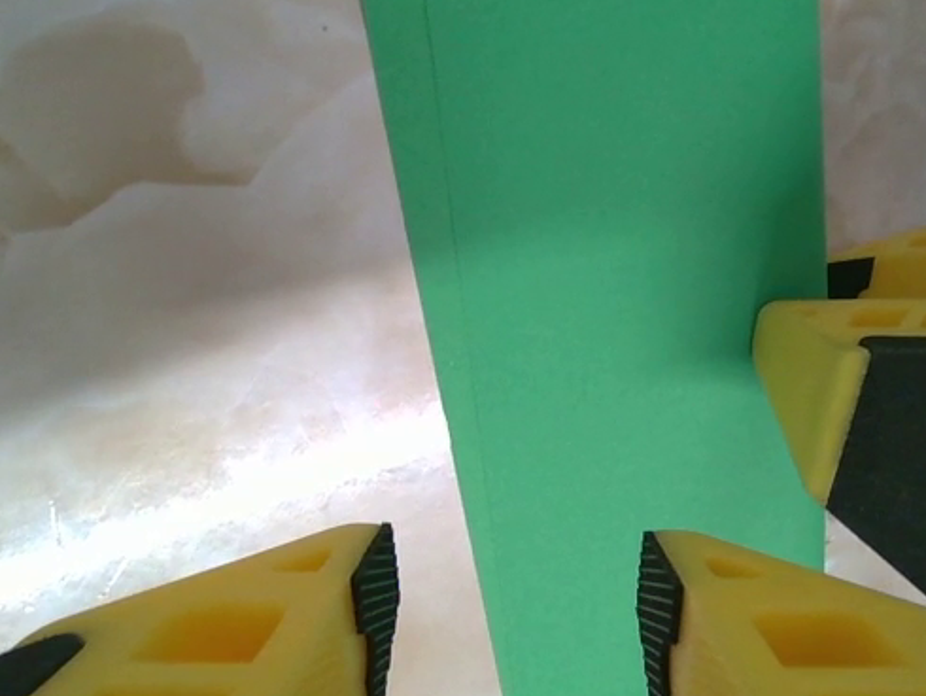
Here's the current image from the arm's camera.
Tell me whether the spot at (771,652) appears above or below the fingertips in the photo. below
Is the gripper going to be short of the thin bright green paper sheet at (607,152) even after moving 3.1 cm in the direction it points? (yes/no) yes
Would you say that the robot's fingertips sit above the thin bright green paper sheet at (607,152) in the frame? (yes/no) no
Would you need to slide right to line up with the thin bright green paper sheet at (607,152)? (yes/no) yes
